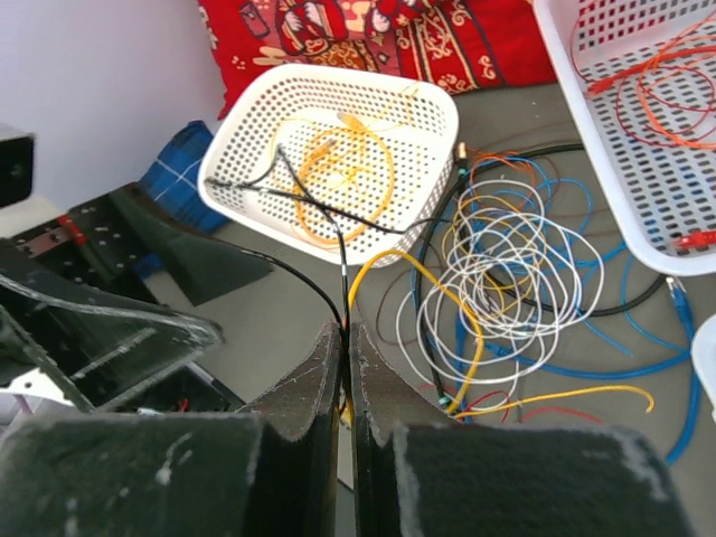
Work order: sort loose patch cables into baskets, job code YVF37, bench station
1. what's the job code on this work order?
Job code YVF37
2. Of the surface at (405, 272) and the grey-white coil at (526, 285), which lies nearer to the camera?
The grey-white coil at (526, 285)
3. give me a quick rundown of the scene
A dark gripper is holding a black cable over a grey surface with a tangle of coloured cables on it. Perforated white baskets nearby hold yellow and red cables. There's a patterned red fabric at the top and another robot gripper on the left.
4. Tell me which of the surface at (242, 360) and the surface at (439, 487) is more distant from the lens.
The surface at (242, 360)
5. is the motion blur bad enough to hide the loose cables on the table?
No, the loose cables are still clear enough to make out individually.
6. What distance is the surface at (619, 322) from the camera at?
424 millimeters
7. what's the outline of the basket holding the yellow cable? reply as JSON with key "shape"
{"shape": "rounded rectangle"}
